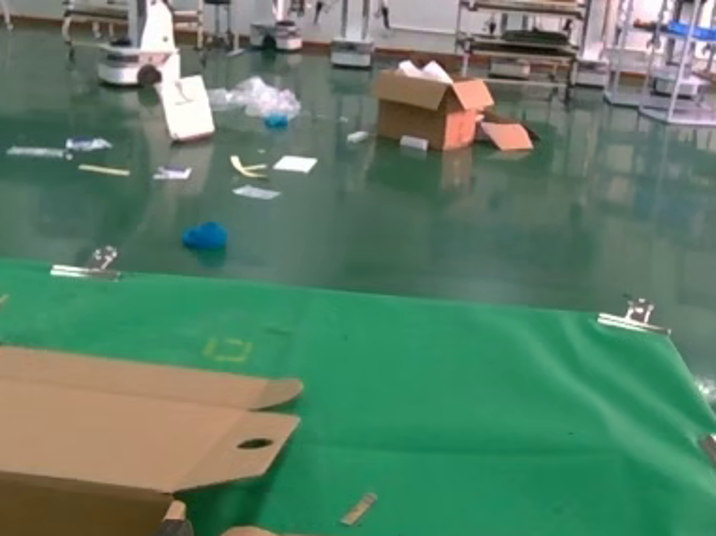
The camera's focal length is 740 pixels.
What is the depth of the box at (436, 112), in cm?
460.8
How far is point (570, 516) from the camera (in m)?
0.50
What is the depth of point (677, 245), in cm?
315.9
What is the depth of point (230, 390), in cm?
61.1
